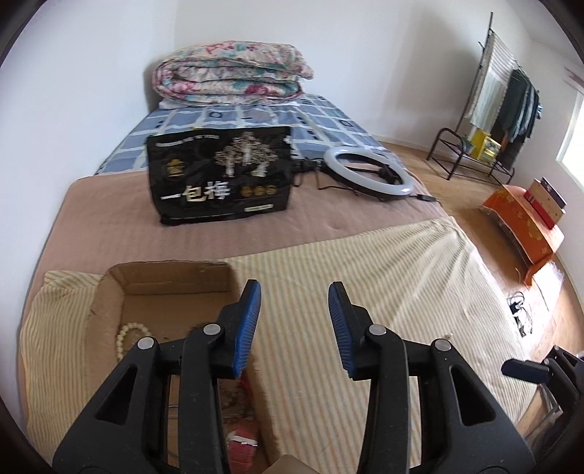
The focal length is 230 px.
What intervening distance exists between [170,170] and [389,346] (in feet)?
1.131

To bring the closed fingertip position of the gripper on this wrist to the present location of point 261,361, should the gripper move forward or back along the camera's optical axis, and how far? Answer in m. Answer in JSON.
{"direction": "forward", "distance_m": 0.091}

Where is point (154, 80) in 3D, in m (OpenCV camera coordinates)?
(-0.597, -0.649, 0.669)

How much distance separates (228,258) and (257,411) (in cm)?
20.8

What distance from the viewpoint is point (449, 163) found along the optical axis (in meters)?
1.806

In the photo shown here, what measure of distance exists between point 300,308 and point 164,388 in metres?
0.234

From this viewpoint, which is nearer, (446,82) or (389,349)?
(389,349)

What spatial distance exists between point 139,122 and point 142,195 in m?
0.632

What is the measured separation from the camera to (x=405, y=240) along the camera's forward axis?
402 millimetres

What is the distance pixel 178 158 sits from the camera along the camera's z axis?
0.967 ft

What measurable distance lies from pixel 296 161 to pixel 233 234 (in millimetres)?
244

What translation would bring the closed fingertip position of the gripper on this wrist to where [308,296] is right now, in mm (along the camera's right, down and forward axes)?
(21, 54, 161)

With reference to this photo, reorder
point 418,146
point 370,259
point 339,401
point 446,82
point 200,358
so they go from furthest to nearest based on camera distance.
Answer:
1. point 418,146
2. point 446,82
3. point 370,259
4. point 339,401
5. point 200,358

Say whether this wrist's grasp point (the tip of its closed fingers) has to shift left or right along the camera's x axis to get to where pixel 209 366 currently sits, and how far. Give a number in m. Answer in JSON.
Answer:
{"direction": "left", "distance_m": 0.026}

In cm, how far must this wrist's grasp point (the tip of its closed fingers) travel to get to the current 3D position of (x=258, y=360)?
15.0

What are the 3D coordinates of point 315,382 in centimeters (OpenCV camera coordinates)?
(2.6, 17.2, 21.1)

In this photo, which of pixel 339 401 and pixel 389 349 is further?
pixel 339 401

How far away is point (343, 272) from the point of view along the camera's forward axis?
329 mm

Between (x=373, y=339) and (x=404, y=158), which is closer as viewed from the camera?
(x=373, y=339)

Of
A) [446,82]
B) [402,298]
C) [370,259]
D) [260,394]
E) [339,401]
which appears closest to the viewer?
[260,394]

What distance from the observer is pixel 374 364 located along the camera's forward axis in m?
0.061

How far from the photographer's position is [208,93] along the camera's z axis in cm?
82.8

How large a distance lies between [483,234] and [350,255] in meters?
1.358

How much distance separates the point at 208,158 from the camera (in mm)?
314

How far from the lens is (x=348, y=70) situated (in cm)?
128.5

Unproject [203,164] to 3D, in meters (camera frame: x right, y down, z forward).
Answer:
(-0.137, -0.101, 0.315)

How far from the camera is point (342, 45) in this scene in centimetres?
113.6
